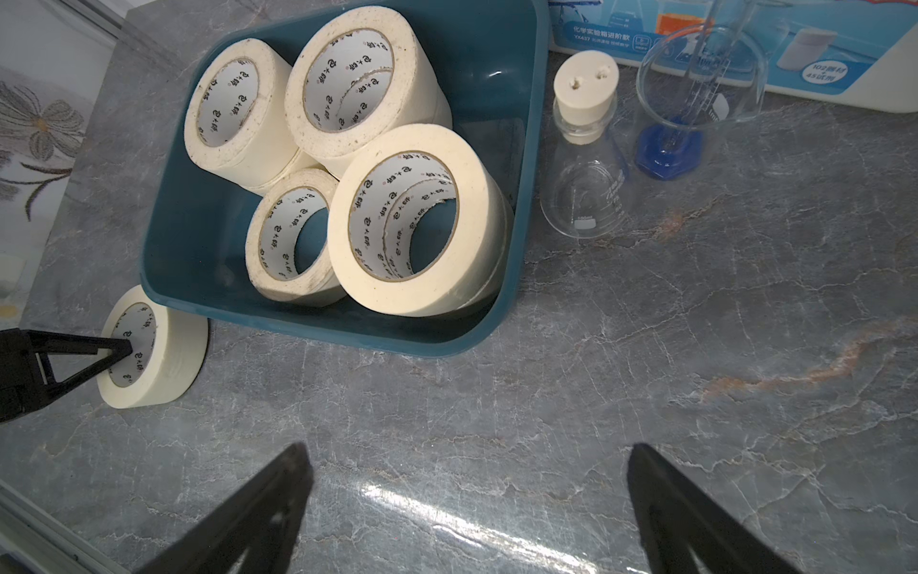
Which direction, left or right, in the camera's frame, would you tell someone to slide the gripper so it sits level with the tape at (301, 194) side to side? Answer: left
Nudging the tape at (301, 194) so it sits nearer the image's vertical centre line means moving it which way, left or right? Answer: right
